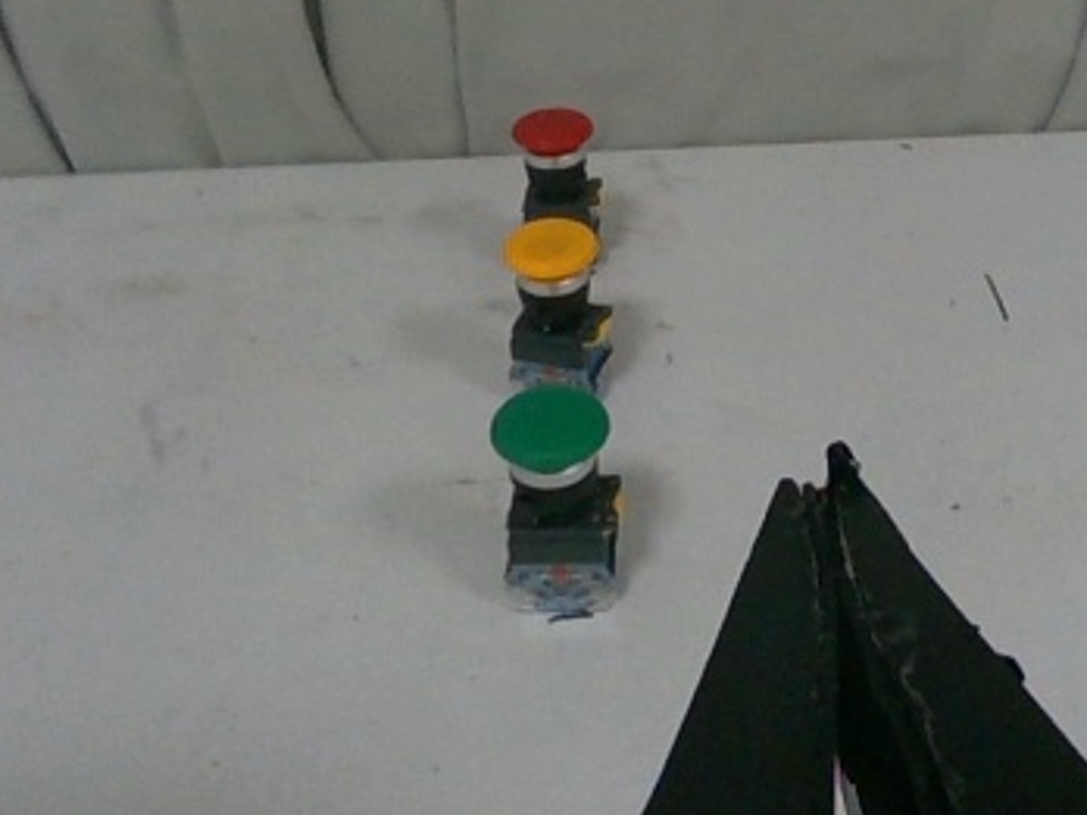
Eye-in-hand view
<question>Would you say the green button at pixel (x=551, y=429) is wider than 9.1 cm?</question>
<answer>no</answer>
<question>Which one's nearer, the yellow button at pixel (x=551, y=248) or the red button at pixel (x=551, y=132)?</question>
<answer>the yellow button</answer>
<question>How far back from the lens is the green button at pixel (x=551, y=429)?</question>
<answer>39 cm</answer>
